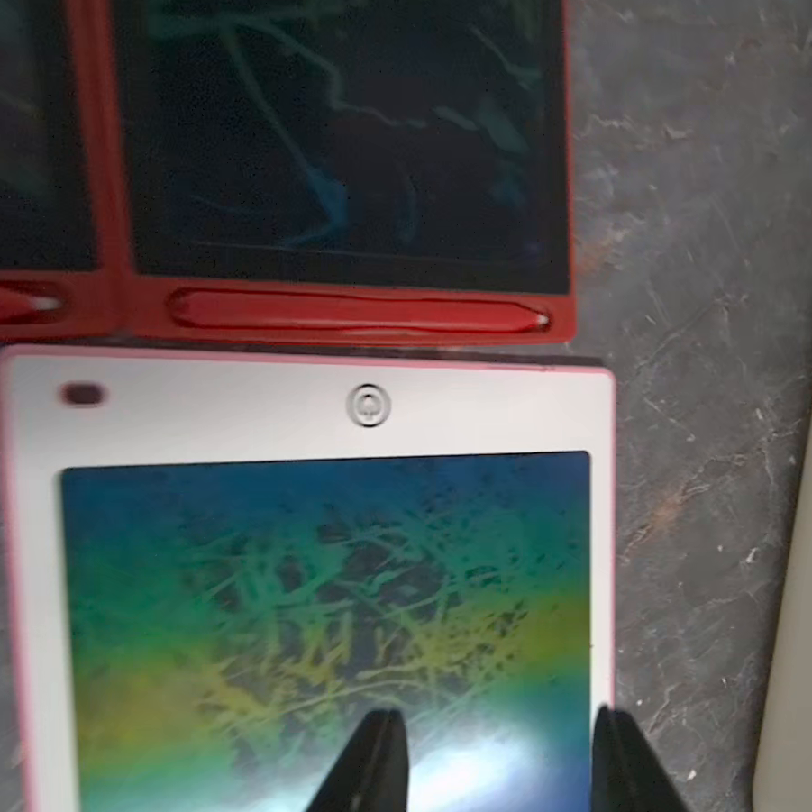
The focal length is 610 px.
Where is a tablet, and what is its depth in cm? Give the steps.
Location: (308, 541)
Edges: (19, 695), (610, 695)
Apparent size = 610 - 19 = 591 px
Actual size ~ 19.2 cm
Distance from the camera = focal length * actual size / apparent size = 610 * 19.2 / 591 = 19.8 cm
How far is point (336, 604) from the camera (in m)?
0.193
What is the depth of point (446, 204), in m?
0.210
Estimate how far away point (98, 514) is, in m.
0.165
